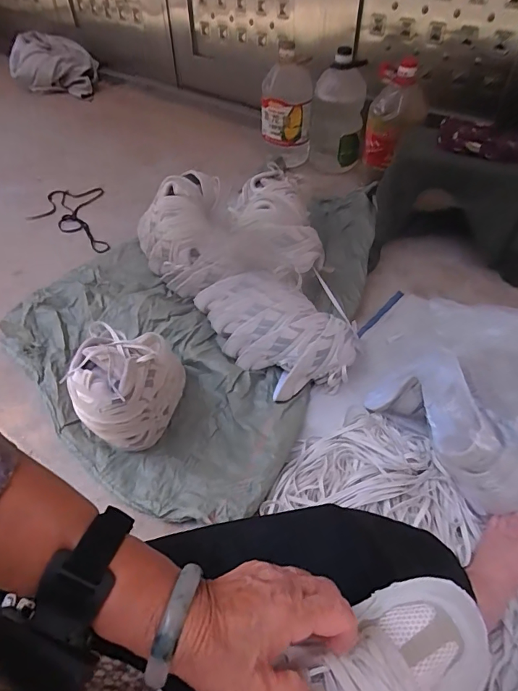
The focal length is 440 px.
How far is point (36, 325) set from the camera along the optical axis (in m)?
1.00

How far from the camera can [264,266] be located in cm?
94.4

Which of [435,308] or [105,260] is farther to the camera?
[105,260]

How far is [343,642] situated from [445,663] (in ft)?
0.30

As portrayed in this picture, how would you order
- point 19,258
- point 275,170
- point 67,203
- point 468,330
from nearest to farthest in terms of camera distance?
point 468,330
point 275,170
point 19,258
point 67,203

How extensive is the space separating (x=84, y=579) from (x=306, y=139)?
4.756 ft

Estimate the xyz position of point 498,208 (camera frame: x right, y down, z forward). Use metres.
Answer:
(0.580, -0.333, 1.058)

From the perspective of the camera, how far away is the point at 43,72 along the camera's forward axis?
1.91 meters

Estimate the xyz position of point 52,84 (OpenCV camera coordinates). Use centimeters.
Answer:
(-92.1, -116.3, 194.3)

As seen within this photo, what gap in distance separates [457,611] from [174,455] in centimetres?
59.7

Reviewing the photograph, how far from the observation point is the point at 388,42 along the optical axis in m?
1.34

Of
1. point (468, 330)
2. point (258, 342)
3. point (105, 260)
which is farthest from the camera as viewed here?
point (105, 260)

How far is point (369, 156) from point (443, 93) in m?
0.27

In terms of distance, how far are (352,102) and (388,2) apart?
0.935 ft

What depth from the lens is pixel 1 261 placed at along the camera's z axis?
126.2cm

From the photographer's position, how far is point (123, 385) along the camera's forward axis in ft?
2.25

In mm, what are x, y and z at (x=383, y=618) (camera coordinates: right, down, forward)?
(94, 206, 330)

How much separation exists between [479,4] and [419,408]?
1.11 m

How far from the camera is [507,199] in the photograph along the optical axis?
1040 mm

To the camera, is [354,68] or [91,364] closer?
[91,364]

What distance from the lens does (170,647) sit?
24.5 cm

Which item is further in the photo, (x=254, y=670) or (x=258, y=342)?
(x=258, y=342)

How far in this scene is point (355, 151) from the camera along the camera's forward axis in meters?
1.39
